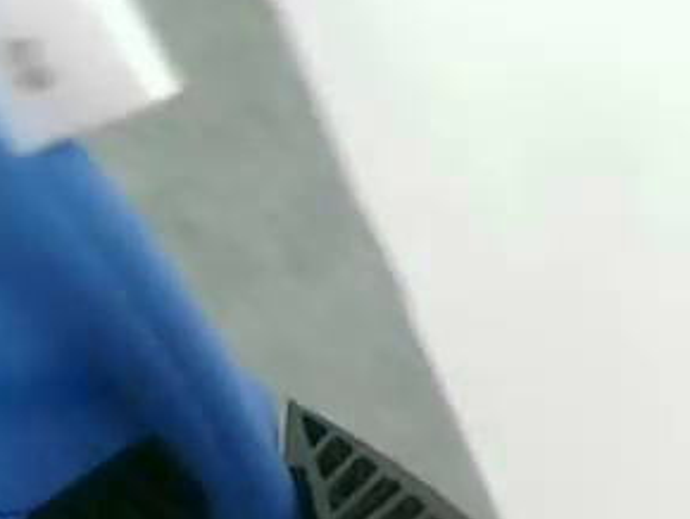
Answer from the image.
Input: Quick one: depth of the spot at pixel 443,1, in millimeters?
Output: About 439 mm
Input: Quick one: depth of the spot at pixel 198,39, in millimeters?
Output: About 448 mm
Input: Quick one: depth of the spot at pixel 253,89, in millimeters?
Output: About 468 mm
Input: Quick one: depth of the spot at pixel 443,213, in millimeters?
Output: About 491 mm
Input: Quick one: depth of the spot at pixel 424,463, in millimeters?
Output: About 524 mm
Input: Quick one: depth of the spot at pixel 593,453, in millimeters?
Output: About 507 mm
